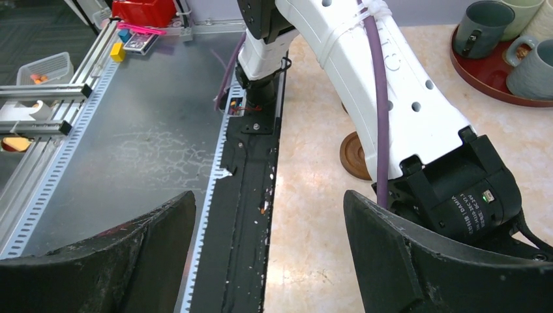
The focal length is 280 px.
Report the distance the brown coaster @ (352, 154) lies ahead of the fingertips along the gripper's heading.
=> Around 27.8cm.
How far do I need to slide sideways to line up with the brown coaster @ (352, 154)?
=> Right: 15.2cm.
